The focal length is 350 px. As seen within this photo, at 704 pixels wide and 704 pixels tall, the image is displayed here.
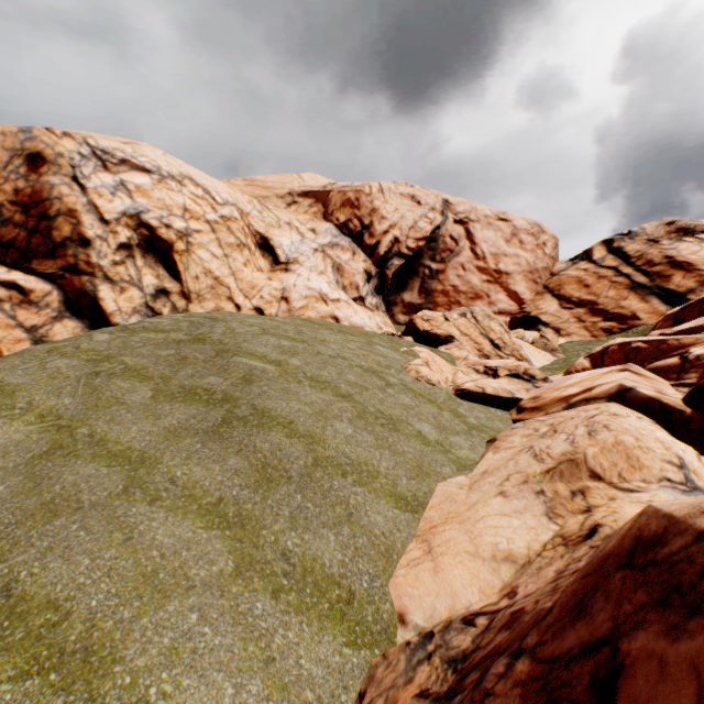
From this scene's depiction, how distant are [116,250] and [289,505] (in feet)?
57.1

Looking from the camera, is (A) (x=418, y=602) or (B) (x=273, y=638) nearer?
(B) (x=273, y=638)

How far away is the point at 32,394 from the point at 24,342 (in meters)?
6.93

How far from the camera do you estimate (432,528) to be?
8.01 meters

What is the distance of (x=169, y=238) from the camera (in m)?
20.6

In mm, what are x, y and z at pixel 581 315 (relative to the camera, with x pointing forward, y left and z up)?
(33875, -22072, 3546)

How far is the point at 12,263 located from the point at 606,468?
24889 millimetres

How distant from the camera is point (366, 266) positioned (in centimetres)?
3344

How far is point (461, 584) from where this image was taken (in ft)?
21.7

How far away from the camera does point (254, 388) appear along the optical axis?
12.0m

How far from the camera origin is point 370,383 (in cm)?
1432

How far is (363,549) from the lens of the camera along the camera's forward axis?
7.29 metres

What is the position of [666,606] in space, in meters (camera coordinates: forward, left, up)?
(2.28, -2.03, -1.65)

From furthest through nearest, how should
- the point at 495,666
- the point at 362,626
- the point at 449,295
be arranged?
the point at 449,295 → the point at 362,626 → the point at 495,666

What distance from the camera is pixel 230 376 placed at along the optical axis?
12766mm

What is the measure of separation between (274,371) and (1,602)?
29.3 ft

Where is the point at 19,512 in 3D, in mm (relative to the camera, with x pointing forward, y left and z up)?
(7043, 6658, -3202)

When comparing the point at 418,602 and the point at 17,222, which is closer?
the point at 418,602

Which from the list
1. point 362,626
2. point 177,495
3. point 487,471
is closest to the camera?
point 362,626

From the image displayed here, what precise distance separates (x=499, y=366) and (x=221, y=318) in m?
15.3

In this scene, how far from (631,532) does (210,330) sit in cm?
1637

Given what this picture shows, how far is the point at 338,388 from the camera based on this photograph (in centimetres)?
1316

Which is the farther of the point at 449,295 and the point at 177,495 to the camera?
the point at 449,295
